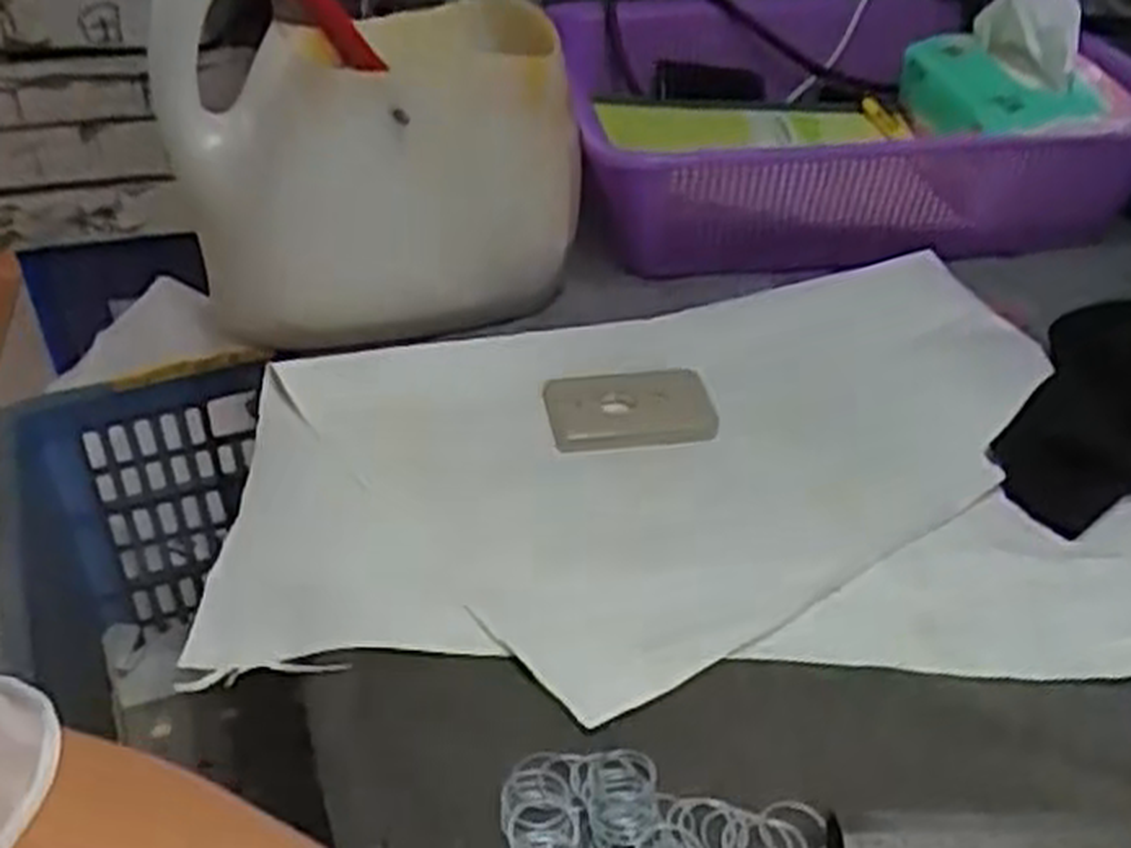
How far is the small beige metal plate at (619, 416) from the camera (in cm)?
56.5
